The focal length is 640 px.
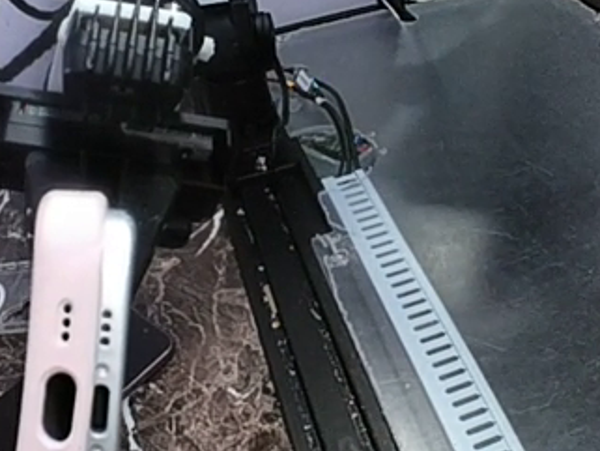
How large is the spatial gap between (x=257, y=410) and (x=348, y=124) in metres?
0.314

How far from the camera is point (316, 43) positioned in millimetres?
773

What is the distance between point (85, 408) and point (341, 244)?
0.412 meters

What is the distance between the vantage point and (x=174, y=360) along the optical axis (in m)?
0.436

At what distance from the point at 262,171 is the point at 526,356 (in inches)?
11.65

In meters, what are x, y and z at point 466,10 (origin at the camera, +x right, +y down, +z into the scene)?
(0.226, -0.278, 0.800)

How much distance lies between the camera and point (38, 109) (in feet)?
0.719

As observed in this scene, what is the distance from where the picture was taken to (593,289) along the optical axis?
17.03 inches

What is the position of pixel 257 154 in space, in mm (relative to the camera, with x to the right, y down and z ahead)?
(-41, -67, 606)

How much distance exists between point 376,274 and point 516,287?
0.342 ft

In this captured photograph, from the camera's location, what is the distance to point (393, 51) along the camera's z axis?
0.736 meters

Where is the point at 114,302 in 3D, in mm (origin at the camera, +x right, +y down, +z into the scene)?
(-31, 13, 104)

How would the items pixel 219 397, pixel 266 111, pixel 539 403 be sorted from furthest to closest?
pixel 266 111, pixel 219 397, pixel 539 403

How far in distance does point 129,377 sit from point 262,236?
164 mm

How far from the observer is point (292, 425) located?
389mm

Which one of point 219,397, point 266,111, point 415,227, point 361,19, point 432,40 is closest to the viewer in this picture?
point 219,397

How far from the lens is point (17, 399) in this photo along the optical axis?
41.5 cm

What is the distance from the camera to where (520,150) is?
56.2 cm

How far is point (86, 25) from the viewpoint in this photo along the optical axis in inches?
6.22

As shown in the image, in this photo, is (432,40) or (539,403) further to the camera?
(432,40)

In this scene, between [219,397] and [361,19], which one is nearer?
[219,397]

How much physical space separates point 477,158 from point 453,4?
350 millimetres

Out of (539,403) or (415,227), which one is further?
(415,227)
